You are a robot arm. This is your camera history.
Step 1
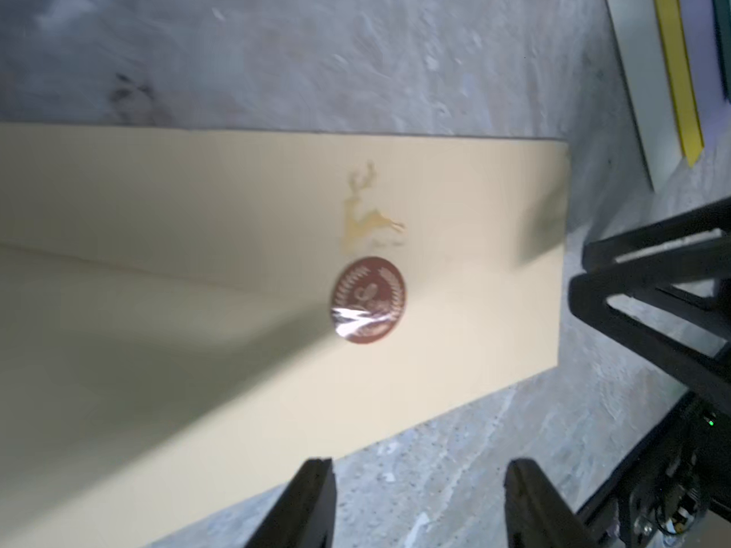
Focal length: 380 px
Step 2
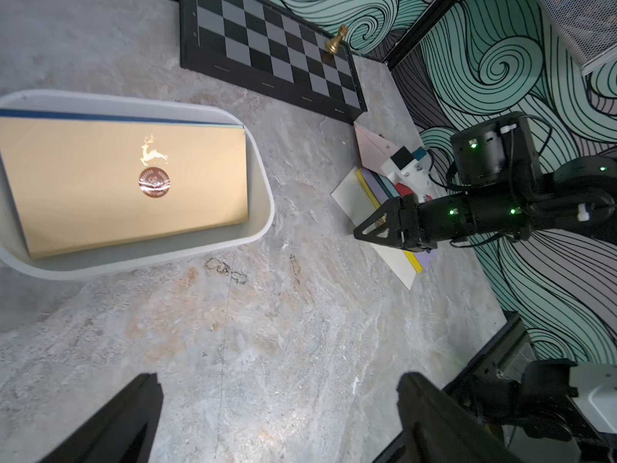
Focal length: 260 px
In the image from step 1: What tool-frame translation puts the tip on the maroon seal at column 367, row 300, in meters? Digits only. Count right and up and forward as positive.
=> [-0.019, +0.011, +0.057]
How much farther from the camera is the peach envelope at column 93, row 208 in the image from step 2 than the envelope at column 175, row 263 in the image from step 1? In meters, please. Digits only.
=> 0.144
